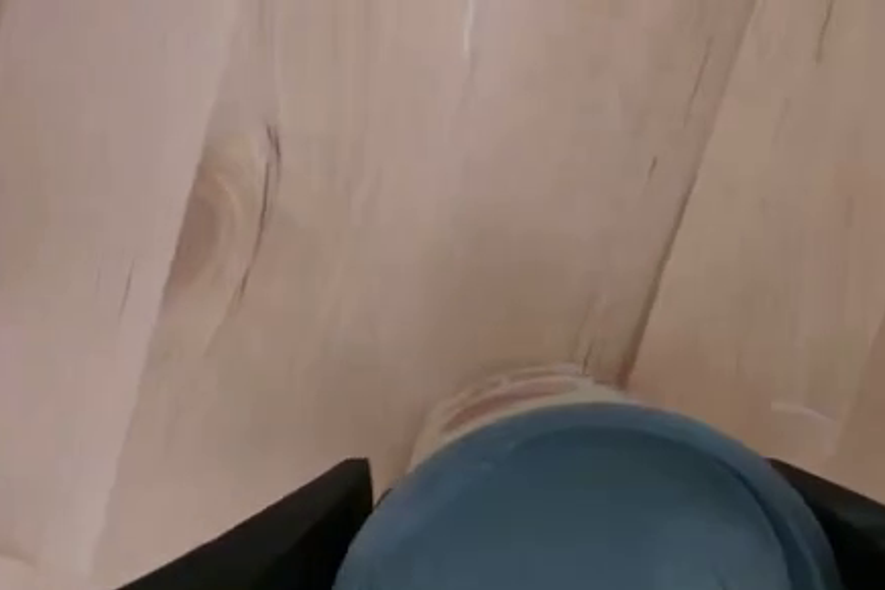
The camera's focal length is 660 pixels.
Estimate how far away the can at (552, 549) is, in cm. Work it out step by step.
Real span ≈ 5.8 cm
Opposite edges: (348, 549), (831, 549)
Apparent span = 831 - 348 = 483 px
Distance = focal length * real span / apparent span = 660 * 5.8 / 483 = 7.9 cm
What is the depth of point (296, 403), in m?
0.130
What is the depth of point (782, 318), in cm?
13.2
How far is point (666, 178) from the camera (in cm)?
12.8
